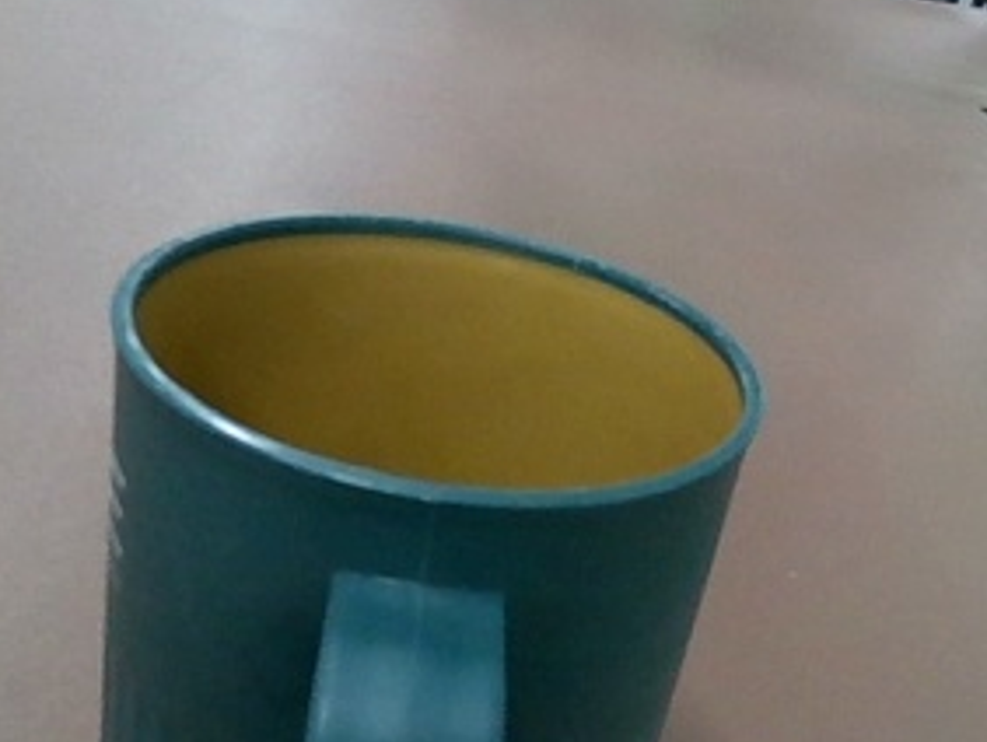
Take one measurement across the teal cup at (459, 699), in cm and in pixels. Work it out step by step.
Real span ≈ 6.8 cm
Edge pixels: (107, 691), (667, 705)
Span in pixels = √((667 - 107)² + (705 - 691)²) = 560 px
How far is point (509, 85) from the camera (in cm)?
72.7
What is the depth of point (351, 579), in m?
0.135
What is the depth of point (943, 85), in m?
0.984
